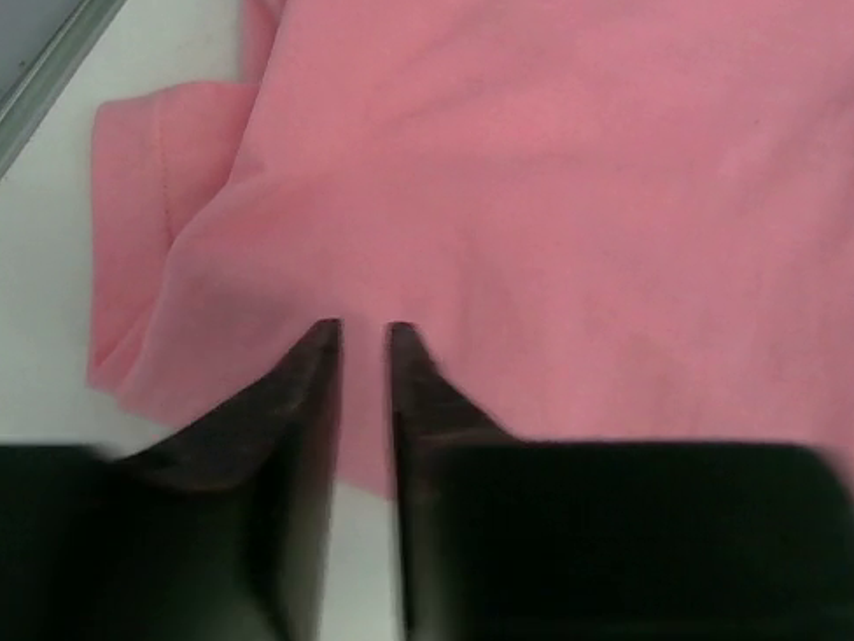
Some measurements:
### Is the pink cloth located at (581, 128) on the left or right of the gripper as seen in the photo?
right

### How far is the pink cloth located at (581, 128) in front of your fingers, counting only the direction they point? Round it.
8 cm

